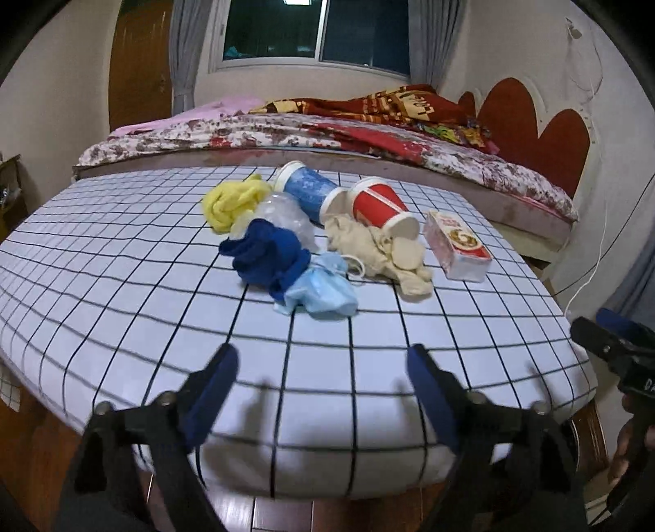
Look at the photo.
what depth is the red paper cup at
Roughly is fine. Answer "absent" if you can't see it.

~26 cm.

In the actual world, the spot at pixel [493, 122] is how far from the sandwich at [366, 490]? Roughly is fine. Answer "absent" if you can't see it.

absent

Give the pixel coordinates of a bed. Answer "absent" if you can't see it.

[286, 135]

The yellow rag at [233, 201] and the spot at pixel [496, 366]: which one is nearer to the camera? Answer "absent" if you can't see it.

The spot at pixel [496, 366].

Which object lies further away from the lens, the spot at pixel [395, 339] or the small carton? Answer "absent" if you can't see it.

The small carton.

